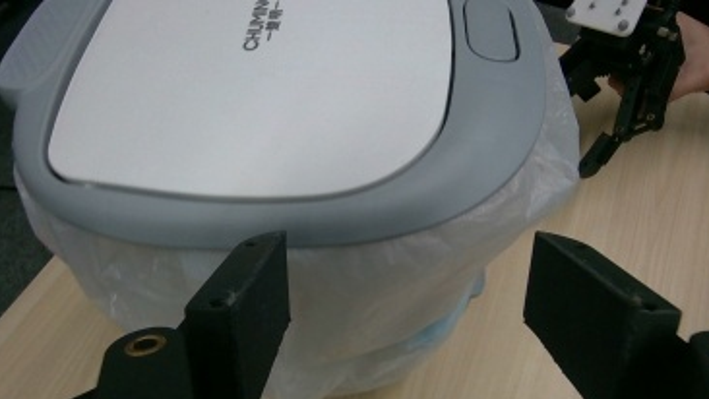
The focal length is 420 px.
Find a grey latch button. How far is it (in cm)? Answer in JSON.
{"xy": [489, 31], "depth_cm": 16.6}
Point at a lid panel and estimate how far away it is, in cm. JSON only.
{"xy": [260, 24], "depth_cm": 17.2}
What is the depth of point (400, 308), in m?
0.172
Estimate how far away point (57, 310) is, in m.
0.392
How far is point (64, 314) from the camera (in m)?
0.389
